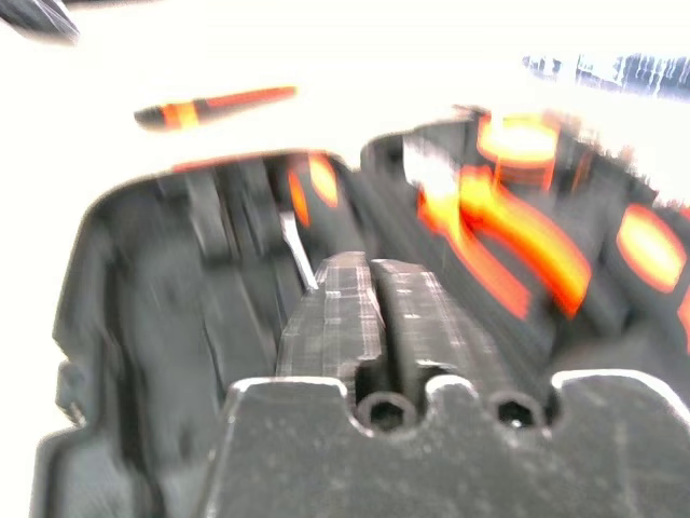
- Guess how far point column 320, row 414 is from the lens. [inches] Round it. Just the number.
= 2
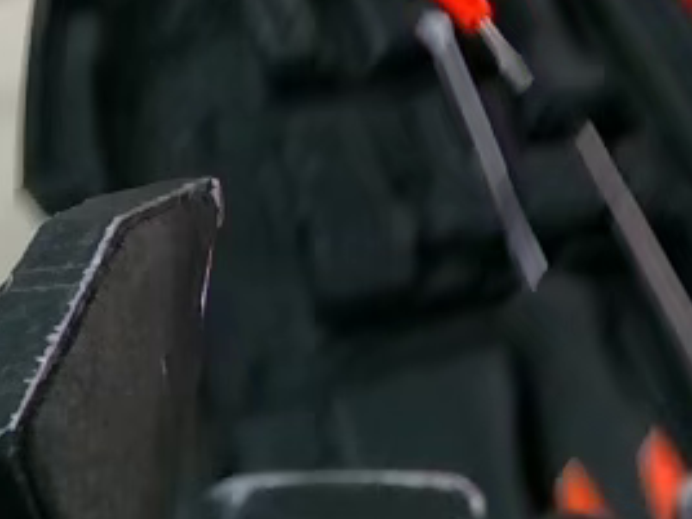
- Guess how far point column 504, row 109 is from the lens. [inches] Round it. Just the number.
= 9
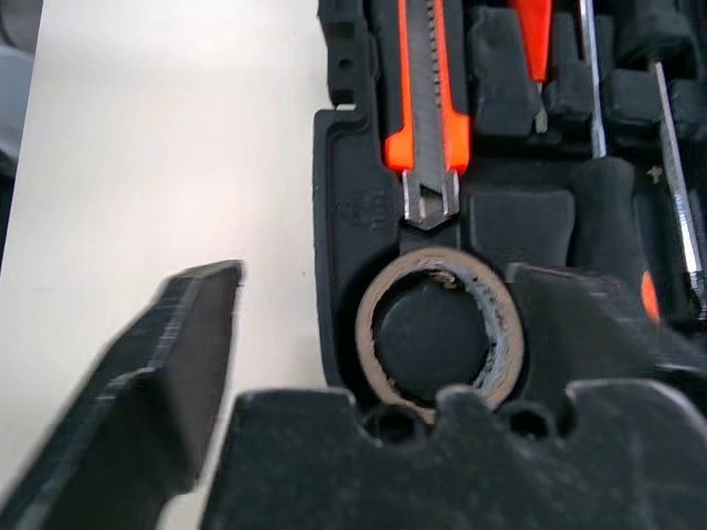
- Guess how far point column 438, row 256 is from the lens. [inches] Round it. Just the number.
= 5
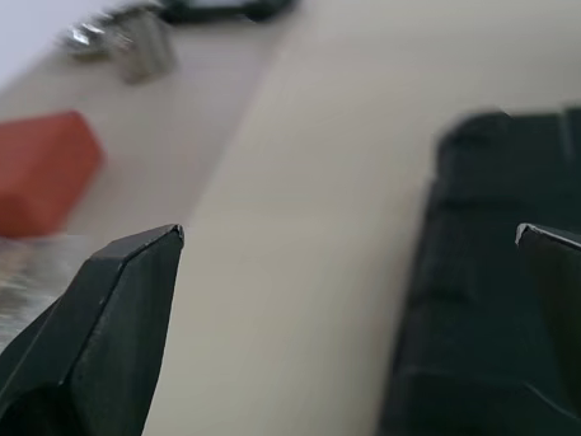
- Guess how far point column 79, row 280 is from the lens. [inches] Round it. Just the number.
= 3
